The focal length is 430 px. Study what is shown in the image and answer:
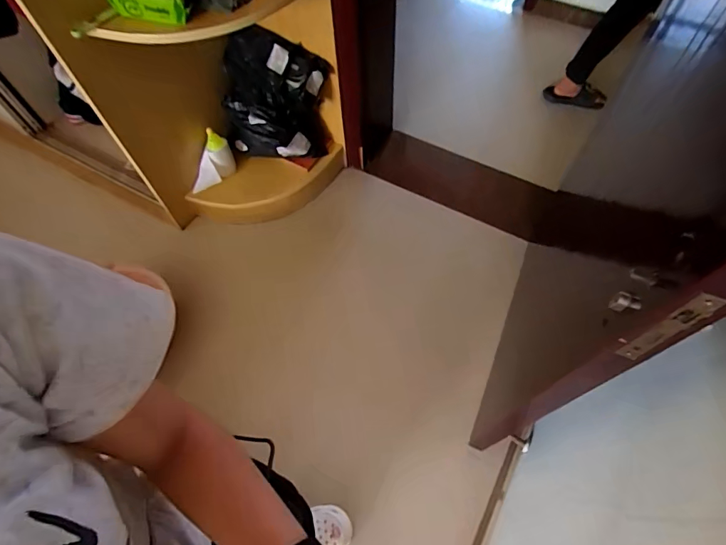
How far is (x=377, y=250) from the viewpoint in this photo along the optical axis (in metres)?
2.184

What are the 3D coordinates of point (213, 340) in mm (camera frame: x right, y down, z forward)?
(-833, 380, 2410)

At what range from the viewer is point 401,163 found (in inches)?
75.05

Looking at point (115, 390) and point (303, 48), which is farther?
point (303, 48)

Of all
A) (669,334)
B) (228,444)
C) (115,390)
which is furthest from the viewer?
(669,334)

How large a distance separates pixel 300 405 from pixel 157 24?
1.890 meters

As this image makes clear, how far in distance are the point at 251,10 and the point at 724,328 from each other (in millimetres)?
1195

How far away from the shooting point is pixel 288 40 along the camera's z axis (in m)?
1.398

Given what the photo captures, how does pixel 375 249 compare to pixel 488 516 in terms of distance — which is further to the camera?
pixel 375 249

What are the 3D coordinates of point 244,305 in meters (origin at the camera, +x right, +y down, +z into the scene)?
(-0.657, 0.180, 2.384)

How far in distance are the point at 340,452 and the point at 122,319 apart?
2.201 m

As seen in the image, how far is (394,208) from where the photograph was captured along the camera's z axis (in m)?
1.927

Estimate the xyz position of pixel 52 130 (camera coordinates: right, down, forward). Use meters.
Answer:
(-1.299, -0.598, 1.819)

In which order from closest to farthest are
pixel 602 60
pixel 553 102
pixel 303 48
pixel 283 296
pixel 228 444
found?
pixel 228 444 → pixel 303 48 → pixel 602 60 → pixel 553 102 → pixel 283 296

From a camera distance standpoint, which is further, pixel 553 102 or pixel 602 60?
pixel 553 102

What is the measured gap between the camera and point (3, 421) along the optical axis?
0.645 ft

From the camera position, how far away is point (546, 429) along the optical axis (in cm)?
108.2

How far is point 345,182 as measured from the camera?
185.9 cm

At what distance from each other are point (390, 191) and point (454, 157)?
0.335m

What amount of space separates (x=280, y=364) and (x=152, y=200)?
1.136 m

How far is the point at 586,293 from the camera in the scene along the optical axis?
52.76 inches

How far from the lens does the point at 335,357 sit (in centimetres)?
243.2

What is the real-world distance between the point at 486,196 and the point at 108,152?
160.0 centimetres
